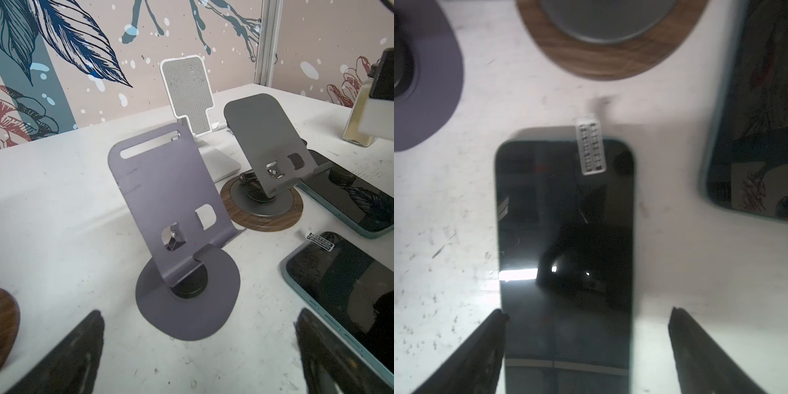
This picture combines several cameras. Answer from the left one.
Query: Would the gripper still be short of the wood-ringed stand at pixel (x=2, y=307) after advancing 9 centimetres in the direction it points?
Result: no
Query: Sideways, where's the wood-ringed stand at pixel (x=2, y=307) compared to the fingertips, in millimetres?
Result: I'd say 148 millimetres to the left.
